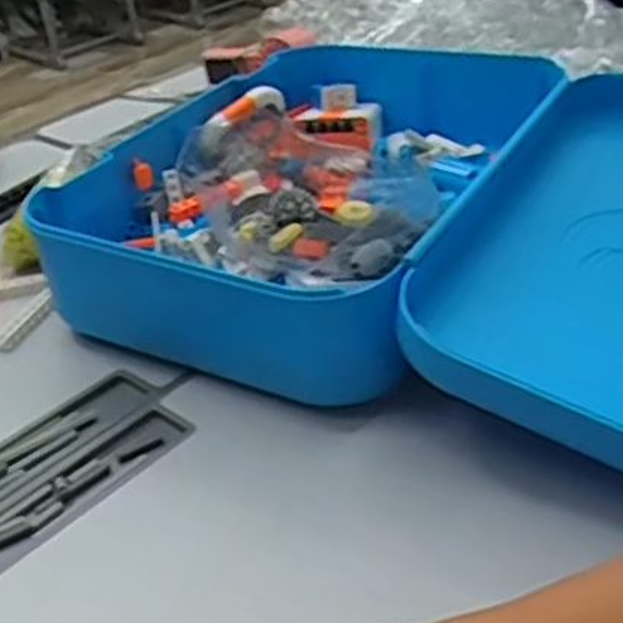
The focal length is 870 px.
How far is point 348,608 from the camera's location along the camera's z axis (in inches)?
17.78

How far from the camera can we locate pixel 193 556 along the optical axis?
1.508 feet

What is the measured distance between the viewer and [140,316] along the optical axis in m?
0.548

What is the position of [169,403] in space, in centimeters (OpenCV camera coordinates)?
(-8.8, 5.7, 53.8)

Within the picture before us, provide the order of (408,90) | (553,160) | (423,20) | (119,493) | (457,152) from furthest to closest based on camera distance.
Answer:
1. (423,20)
2. (408,90)
3. (457,152)
4. (553,160)
5. (119,493)

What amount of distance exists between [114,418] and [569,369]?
1.023ft

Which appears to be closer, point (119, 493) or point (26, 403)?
point (119, 493)

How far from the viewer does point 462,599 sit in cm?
44.9

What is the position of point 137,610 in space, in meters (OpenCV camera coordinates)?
(-0.089, 0.153, 0.440)

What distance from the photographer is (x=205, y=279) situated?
19.46 inches

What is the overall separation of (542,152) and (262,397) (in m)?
0.286

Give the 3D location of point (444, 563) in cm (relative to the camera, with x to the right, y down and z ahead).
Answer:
(6.9, 13.1, 45.7)

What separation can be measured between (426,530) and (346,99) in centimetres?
44.2

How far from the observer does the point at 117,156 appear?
2.130 ft

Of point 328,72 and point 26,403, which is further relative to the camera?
point 328,72

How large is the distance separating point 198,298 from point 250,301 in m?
0.036

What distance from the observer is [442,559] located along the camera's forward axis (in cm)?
45.8

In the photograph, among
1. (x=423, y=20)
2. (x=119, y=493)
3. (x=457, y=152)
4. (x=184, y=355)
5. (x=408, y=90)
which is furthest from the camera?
(x=423, y=20)

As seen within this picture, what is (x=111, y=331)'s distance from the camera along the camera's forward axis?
57.7 cm

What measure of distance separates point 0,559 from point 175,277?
0.593 feet

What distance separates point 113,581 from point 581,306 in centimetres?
35.1

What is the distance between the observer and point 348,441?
502 millimetres

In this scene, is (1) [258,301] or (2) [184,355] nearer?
(1) [258,301]
